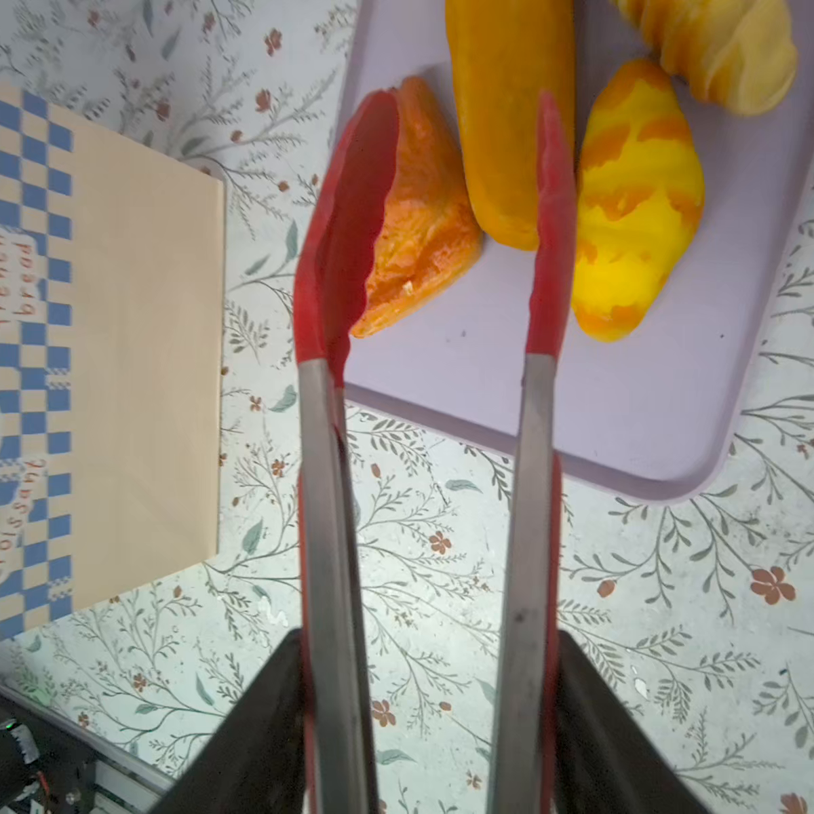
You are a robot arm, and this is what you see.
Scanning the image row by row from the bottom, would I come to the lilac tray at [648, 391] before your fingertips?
no
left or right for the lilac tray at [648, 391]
right
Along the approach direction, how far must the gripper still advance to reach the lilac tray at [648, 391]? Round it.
6 inches
